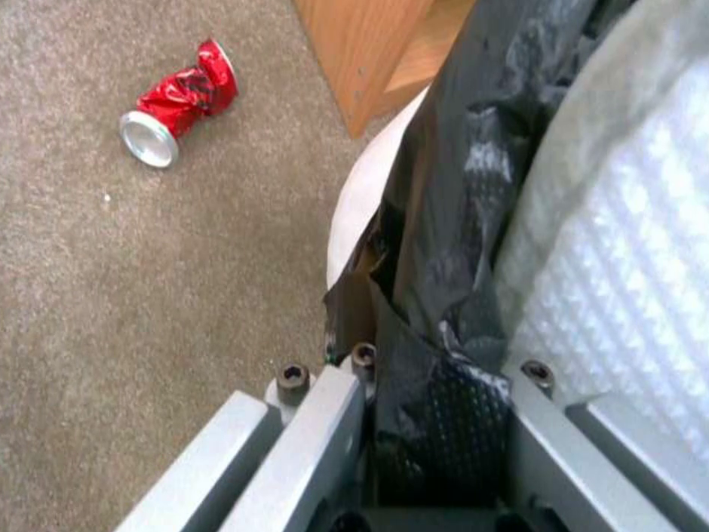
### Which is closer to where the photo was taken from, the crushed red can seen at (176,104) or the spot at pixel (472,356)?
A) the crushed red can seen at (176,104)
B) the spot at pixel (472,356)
B)

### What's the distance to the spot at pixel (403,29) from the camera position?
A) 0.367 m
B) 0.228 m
A)

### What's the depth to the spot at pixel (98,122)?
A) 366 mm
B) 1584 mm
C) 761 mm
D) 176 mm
A)

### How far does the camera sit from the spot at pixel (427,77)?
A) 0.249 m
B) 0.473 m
B)

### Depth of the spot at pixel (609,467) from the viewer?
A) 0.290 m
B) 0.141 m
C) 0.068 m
C)

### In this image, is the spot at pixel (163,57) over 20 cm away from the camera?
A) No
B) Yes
B)

